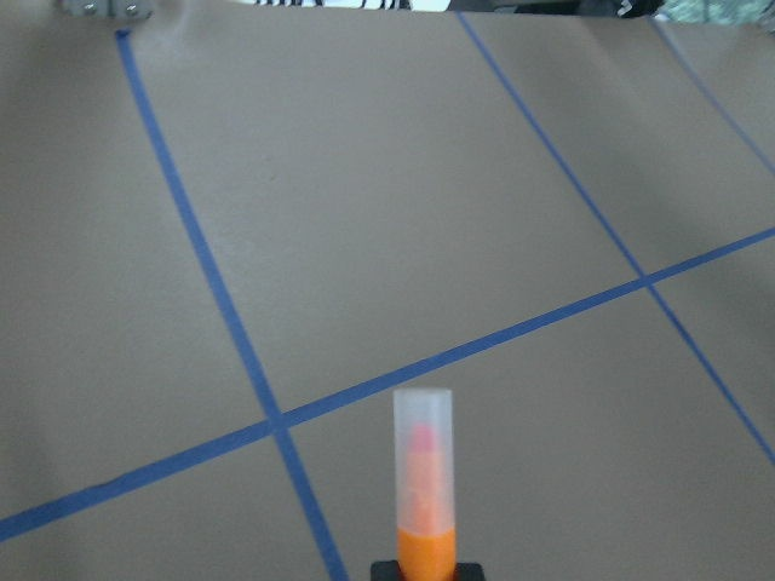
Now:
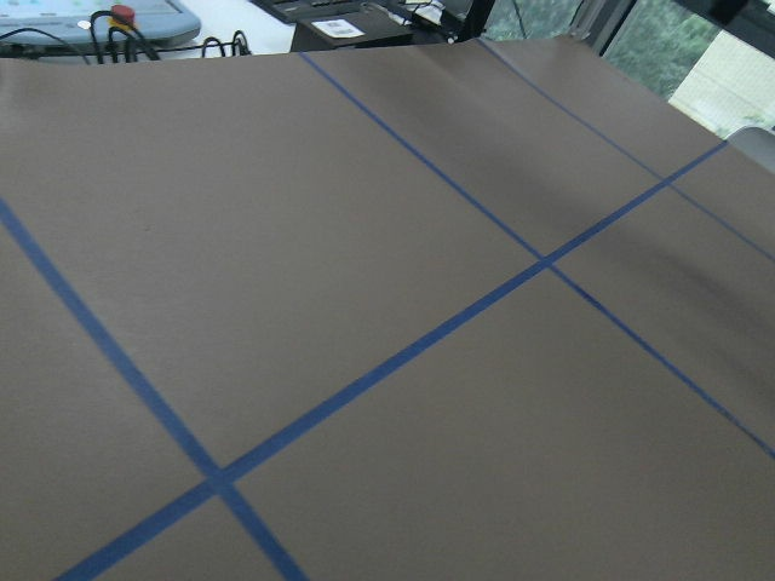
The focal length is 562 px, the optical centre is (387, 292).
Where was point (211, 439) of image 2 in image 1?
[280, 385]
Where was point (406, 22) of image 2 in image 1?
out of view
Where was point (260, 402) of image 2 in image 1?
[329, 362]
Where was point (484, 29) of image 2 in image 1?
[663, 3]
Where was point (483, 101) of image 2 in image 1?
[636, 92]
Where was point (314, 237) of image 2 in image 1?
[417, 214]
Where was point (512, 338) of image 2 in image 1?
[585, 356]
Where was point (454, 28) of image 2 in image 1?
out of view
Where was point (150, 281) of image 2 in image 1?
[262, 229]
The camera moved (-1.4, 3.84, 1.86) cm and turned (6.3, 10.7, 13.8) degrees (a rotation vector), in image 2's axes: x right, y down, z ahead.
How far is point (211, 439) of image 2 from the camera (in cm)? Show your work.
Match in image 1: (280, 385)
Lens distortion: small
With the camera's turn undone = (280, 385) rotated by (-6.3, -10.7, -13.8) degrees = (198, 494)
Disparity in y = 494 - 439 = 55 px
Pixels from centre = 494 - 292 = 202 px
Depth = (focal length * move down - pixels from centre * move ahead) / disparity = (562 * 3.84 - 202 * 1.86) / 55 = (2158.08 - 375.72) / 55 = 1782.36 / 55 = 32.4 cm
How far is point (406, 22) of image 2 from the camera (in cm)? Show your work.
Match in image 1: out of view, so can't triangulate
Depth by eye: about 113.0 cm
